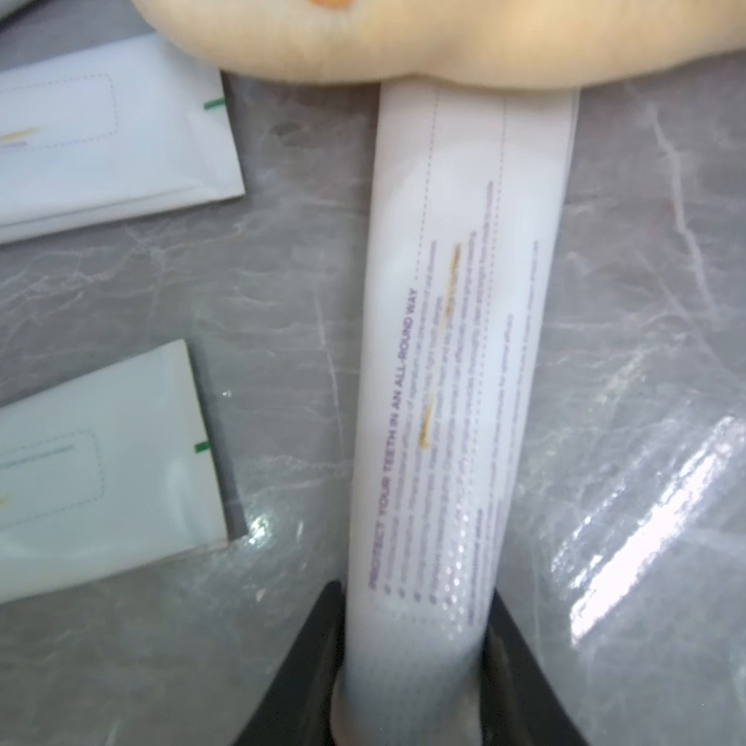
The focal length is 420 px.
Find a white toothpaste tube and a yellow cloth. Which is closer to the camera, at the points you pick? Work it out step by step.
White toothpaste tube: pixel (94, 135), depth ~ 10.1 cm
Yellow cloth: pixel (479, 42), depth ~ 7.8 cm
Depths: 7.8 < 10.1
Answer: yellow cloth
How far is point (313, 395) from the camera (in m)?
0.10
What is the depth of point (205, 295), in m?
0.11
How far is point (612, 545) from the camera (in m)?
0.10
